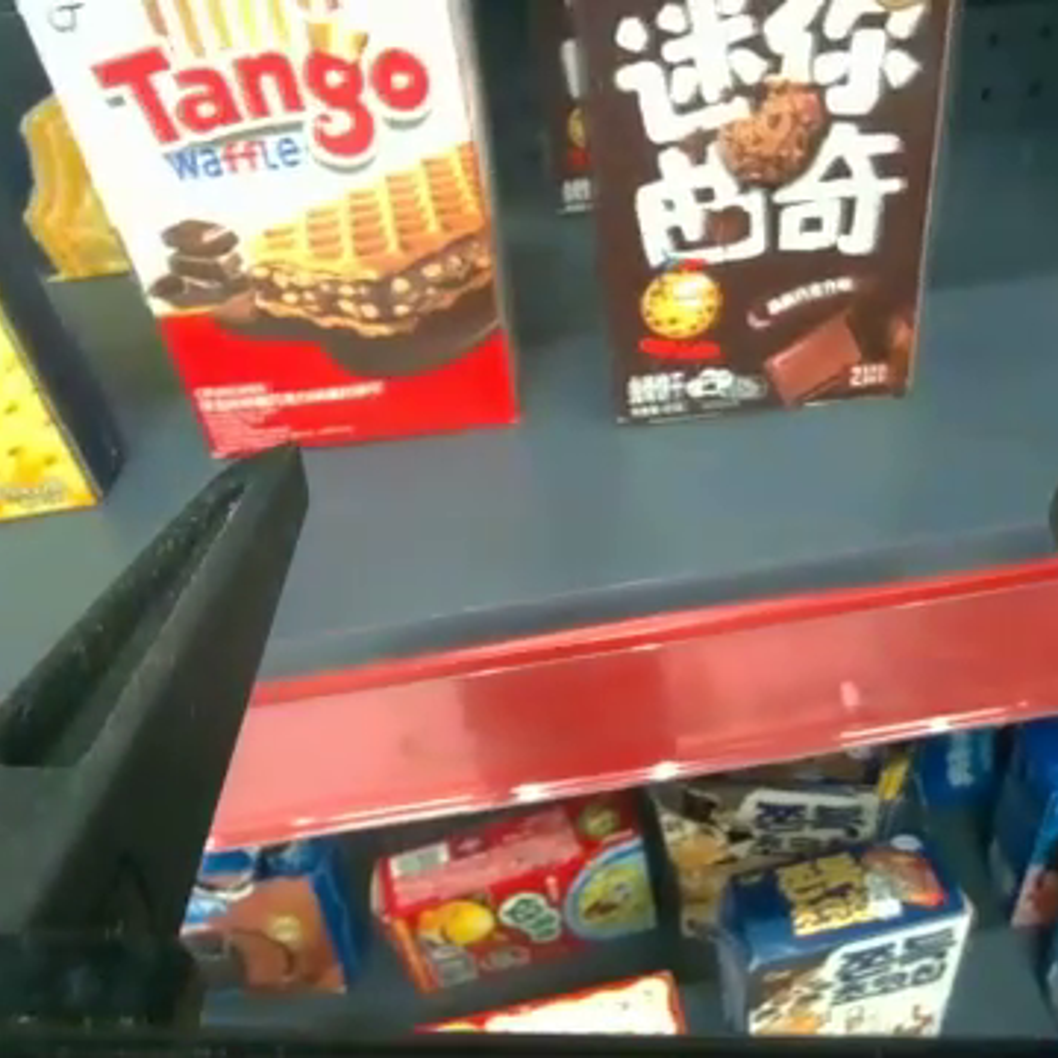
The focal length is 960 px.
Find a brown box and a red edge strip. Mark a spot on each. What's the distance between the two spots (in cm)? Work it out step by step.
Brown box: at (762, 107), depth ≈ 23.9 cm
Red edge strip: at (586, 709), depth ≈ 23.7 cm
Gap across the image ≈ 15.6 cm
Depth gap = 23.9 − 23.7 = 0.2 cm
Distance = √(gap across the image² + depth gap²) = √(15.6² + 0.2²) = 15.6 cm
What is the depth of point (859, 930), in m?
0.448
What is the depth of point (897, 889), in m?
0.461
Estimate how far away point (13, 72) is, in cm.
37.1
